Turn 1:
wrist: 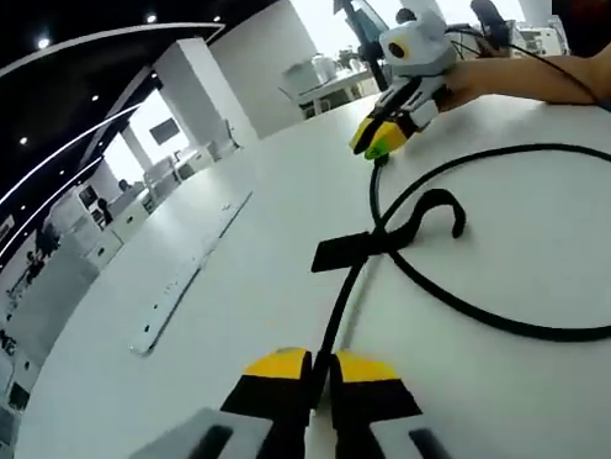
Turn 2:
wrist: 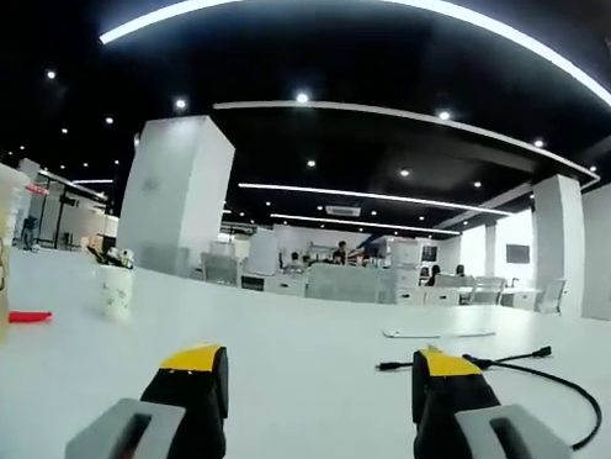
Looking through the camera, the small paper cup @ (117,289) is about 35.6 cm away.
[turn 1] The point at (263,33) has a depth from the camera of 389.2 cm.
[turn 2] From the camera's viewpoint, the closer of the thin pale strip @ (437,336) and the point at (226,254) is the thin pale strip @ (437,336).
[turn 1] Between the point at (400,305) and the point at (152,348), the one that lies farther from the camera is the point at (152,348).
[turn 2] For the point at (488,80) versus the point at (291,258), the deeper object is the point at (291,258).
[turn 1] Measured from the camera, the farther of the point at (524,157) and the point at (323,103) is the point at (323,103).
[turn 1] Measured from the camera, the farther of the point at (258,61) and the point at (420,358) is the point at (258,61).
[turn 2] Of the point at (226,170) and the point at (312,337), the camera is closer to the point at (312,337).
